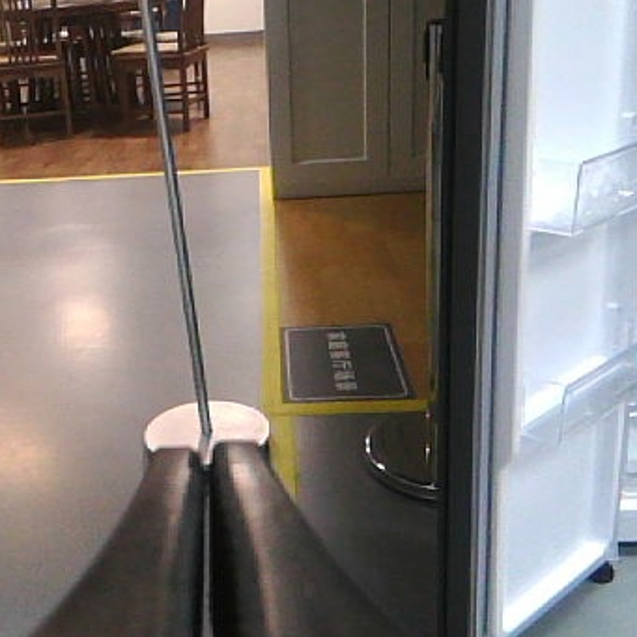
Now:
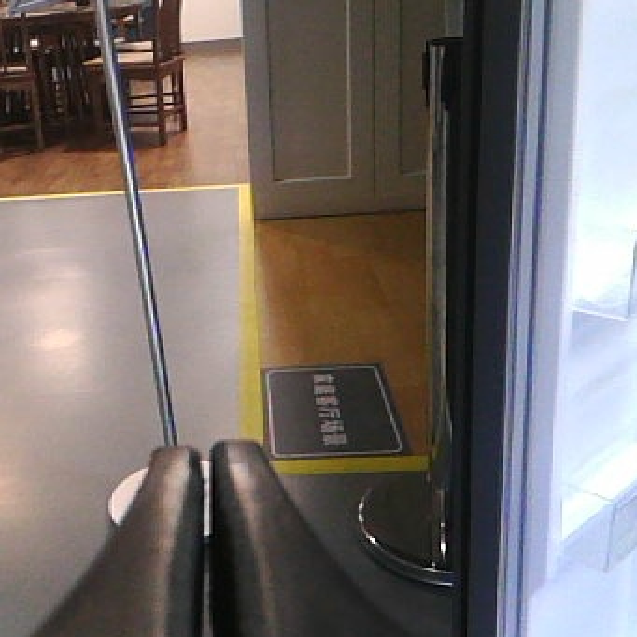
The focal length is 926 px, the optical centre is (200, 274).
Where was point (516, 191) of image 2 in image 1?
[485, 133]
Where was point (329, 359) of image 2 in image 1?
[343, 320]
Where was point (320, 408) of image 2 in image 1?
[334, 360]
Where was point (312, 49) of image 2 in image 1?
[330, 37]
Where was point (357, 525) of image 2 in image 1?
[365, 455]
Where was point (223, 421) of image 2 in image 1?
[245, 371]
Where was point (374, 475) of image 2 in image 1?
[381, 415]
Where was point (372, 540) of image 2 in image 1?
[379, 466]
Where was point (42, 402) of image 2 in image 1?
[79, 355]
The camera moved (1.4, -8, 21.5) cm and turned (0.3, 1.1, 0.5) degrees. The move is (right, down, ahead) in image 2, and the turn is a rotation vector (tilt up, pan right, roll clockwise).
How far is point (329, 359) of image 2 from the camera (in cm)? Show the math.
Same point in image 1: (343, 320)
Lens distortion: small
With the camera's turn undone = (343, 320) rotated by (-0.3, -1.1, -0.5) degrees = (325, 324)
Parallax in y = 324 - 359 = -35 px
Pixels from centre = 324 - 274 = 50 px
Depth = (focal length * move down - pixels from centre * move ahead) / parallax = (926 * (-8) - 50 * 21.5) / (-35) = (-7408 - 1075) / (-35) = -8483 / (-35) = 242.4 cm
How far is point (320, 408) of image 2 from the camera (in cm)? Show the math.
Same point in image 1: (334, 360)
Lens distortion: small
With the camera's turn undone = (334, 360) rotated by (-0.3, -1.1, -0.5) degrees = (317, 364)
Parallax in y = 364 - 408 = -44 px
Pixels from centre = 364 - 274 = 90 px
Depth = (focal length * move down - pixels from centre * move ahead) / parallax = (926 * (-8) - 90 * 21.5) / (-44) = (-7408 - 1935) / (-44) = -9343 / (-44) = 212.3 cm
